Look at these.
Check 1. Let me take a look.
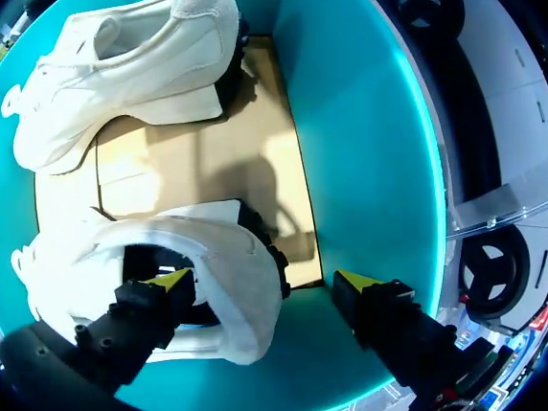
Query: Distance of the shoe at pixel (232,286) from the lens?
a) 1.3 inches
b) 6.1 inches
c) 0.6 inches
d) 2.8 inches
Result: d
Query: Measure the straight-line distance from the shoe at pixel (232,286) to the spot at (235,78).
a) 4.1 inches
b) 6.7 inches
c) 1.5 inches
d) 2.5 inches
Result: b
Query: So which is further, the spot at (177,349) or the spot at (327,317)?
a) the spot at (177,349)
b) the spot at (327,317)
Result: b
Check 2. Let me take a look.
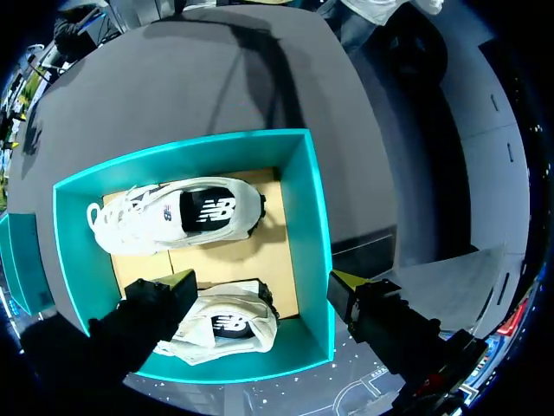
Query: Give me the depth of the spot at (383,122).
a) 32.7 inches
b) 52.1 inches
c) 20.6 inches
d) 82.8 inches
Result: b
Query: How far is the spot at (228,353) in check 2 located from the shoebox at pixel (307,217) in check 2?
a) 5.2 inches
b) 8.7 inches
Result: b
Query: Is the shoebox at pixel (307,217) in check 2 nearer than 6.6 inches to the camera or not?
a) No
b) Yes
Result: a
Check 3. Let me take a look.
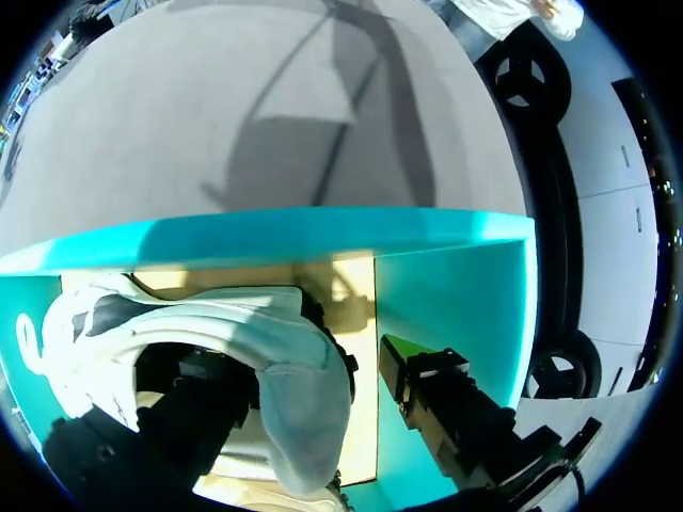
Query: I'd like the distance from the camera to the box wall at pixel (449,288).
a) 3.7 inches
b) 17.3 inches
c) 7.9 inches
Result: a
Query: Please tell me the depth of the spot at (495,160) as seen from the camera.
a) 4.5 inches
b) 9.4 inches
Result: b
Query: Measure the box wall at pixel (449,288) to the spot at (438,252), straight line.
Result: 0.7 inches
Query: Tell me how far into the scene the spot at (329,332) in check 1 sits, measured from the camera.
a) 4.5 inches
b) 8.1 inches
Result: a
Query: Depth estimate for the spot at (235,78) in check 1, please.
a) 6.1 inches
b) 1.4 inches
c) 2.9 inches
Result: a
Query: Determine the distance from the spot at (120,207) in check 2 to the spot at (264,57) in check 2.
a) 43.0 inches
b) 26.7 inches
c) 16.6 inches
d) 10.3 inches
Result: c
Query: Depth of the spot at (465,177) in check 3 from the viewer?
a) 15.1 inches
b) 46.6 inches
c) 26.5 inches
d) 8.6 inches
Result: d
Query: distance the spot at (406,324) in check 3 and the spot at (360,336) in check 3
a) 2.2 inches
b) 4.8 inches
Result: a
